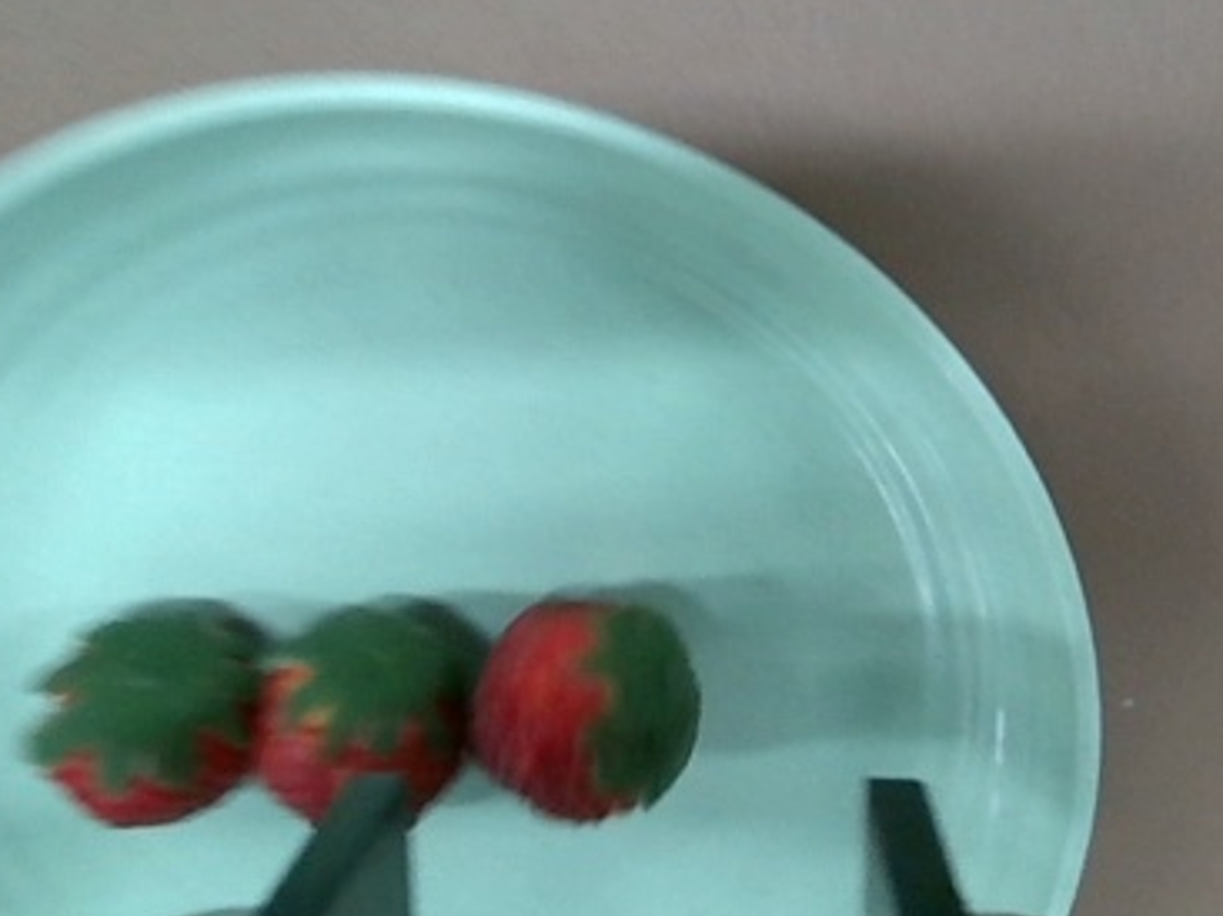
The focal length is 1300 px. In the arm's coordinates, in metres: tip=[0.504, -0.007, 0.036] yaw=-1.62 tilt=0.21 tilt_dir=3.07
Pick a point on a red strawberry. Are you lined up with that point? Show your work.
Red strawberry: at (589, 687)
Spot straight below the gripper: (642, 759)
Gap right in the image: about -0.008 m
Gap up in the image: about 0.011 m
Image right, in the arm's axes = (cos(yaw), sin(yaw)) = (cos(-1.62), sin(-1.62)) = (-0.049, -0.999)
Image up, in the arm's axes = (-sin(yaw), cos(yaw)) = (0.999, -0.049)
Move = gap right * image right + gap up * image up = -0.008 * (-0.049, -0.999) + 0.011 * (0.999, -0.049) = (0.011, 0.007) m
Goal = tip + move = (0.504, -0.007) + (0.011, 0.007) = (0.515, 0.000) m
Distance to move = sqrt(0.011^2 + 0.007^2) = 0.013 m
Lined up (within 0.02 m)? 0.013 < 0.02, so yes
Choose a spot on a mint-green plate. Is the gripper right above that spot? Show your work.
Mint-green plate: at (292, 346)
Spot straight below the gripper: (642, 759)
Gap right in the image: about -0.052 m
Gap up in the image: about 0.054 m
Image right, in the arm's axes = (cos(yaw), sin(yaw)) = (cos(-1.62), sin(-1.62)) = (-0.049, -0.999)
Image up, in the arm's axes = (-sin(yaw), cos(yaw)) = (0.999, -0.049)
Move = gap right * image right + gap up * image up = -0.052 * (-0.049, -0.999) + 0.054 * (0.999, -0.049) = (0.056, 0.049) m
Goal = tip + move = (0.504, -0.007) + (0.056, 0.049) = (0.560, 0.042) m
Distance to move = sqrt(0.056^2 + 0.049^2) = 0.074 m
Lined up (within 0.02 m)? 0.074 >= 0.02, so no
